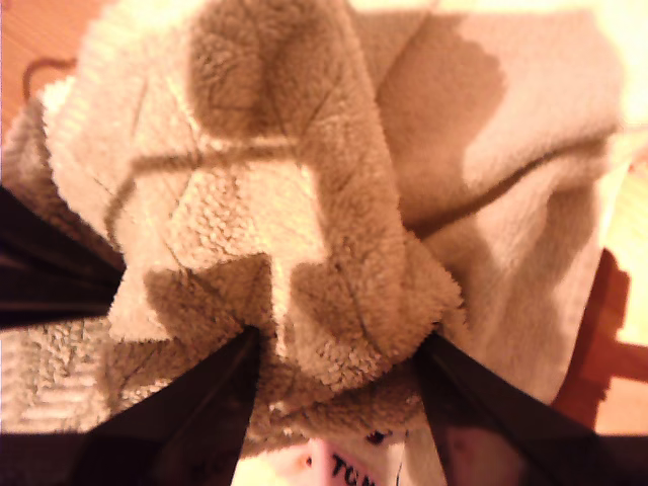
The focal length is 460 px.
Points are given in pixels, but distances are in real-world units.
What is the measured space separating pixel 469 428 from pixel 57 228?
0.416 feet

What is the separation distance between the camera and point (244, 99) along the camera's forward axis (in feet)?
0.322

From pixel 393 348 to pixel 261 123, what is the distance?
61mm

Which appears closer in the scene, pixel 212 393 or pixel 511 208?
pixel 212 393

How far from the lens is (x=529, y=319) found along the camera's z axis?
0.133 m

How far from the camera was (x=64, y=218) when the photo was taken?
14.8cm

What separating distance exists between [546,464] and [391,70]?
0.369 ft

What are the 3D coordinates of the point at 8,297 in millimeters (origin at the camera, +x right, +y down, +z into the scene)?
(-87, 15, 125)

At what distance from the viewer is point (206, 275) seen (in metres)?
0.115

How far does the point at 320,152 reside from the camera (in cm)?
9.9

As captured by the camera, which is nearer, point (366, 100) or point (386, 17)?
point (366, 100)

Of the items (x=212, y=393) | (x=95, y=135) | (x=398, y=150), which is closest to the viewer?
(x=212, y=393)

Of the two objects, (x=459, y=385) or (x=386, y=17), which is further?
(x=386, y=17)

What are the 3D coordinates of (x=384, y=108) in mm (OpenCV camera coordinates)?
(17, -42, 143)

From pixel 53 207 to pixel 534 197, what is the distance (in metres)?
0.146

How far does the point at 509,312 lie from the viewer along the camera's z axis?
0.444 feet

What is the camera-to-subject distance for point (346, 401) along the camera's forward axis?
4.79 inches

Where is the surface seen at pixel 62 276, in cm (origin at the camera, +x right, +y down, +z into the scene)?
(-7.9, 1.0, 13.6)

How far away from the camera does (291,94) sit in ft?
0.318

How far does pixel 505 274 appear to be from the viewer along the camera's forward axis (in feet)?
0.435

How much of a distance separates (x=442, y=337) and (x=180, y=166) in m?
0.079

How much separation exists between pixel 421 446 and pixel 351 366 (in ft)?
0.202

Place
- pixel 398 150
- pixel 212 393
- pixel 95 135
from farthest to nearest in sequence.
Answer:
pixel 398 150 → pixel 95 135 → pixel 212 393
